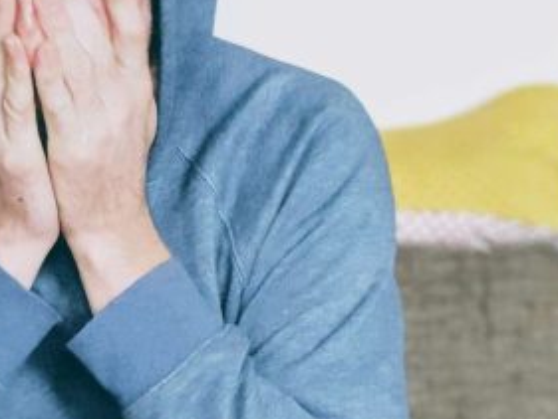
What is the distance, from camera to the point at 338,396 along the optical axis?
1262 mm

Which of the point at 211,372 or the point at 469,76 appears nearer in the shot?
the point at 211,372

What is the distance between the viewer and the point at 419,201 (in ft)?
6.64

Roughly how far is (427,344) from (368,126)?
0.57m

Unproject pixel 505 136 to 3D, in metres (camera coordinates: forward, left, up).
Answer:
(2.16, -0.27, 0.09)

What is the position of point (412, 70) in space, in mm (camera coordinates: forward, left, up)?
(2354, -171, 179)

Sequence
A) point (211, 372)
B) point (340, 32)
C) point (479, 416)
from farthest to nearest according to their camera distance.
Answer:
1. point (340, 32)
2. point (479, 416)
3. point (211, 372)

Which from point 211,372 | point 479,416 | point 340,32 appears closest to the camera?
point 211,372

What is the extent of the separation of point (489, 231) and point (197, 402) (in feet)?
2.92

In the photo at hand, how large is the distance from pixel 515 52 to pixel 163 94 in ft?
3.50

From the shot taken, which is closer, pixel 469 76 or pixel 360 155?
pixel 360 155

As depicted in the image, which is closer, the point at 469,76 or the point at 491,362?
the point at 491,362

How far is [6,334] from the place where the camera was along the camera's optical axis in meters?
1.24

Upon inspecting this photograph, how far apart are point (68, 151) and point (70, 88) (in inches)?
1.8

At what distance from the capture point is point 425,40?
235 centimetres

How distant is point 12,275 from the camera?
127 cm

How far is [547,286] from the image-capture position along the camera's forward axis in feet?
6.46

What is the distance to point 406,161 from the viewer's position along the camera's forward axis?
6.80 ft

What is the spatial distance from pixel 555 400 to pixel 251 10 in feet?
2.30

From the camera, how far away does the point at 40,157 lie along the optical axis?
1277 mm

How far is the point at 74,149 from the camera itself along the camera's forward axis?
127 cm

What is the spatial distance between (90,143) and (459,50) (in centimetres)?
115

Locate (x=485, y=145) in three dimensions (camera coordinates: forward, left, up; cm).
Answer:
(212, -24, 7)
